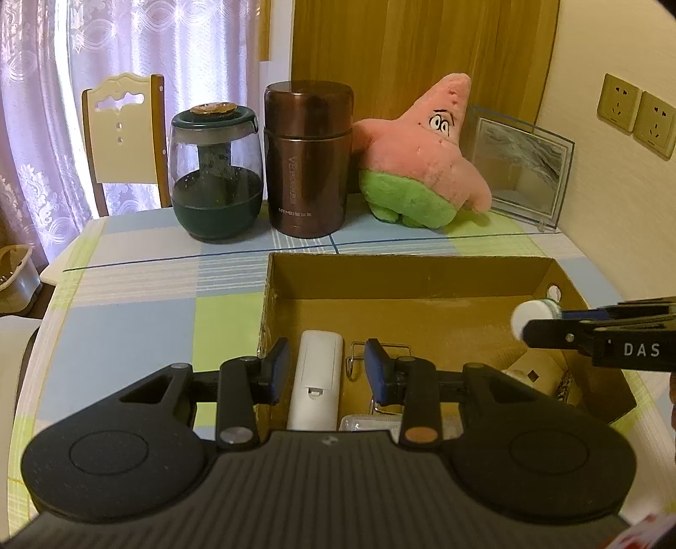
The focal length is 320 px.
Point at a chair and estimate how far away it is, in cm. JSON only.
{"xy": [123, 126], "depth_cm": 79.3}
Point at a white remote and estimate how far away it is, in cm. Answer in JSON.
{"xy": [317, 384], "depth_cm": 23.9}
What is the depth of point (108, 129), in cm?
79.7
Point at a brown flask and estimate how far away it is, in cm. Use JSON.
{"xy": [308, 160], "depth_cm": 35.3}
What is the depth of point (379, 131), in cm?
39.9
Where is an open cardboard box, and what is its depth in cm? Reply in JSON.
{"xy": [405, 275], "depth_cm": 31.5}
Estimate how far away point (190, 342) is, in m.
0.276
